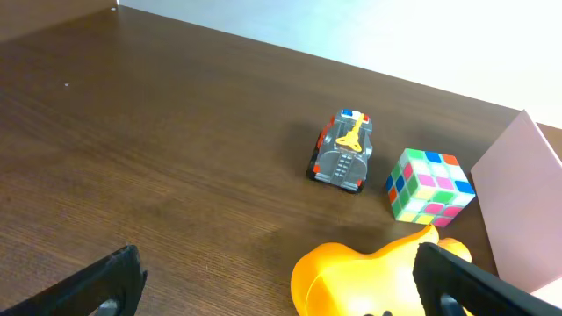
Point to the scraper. This photo doesn't show any scraper.
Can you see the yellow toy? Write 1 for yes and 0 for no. 1
